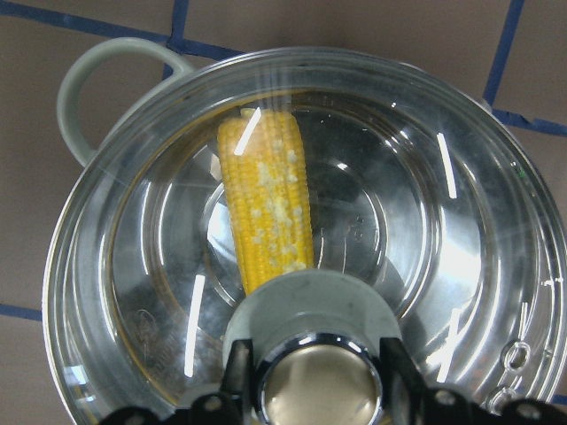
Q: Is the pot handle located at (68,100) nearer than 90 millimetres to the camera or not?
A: no
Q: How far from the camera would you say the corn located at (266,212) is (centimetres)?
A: Its depth is about 23.8 centimetres.
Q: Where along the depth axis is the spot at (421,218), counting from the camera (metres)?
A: 0.275 metres.
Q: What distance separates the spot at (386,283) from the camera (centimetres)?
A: It's 30.1 centimetres away.
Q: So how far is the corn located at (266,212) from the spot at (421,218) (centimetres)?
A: 10.8 centimetres or so.
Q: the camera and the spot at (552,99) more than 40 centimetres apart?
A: no
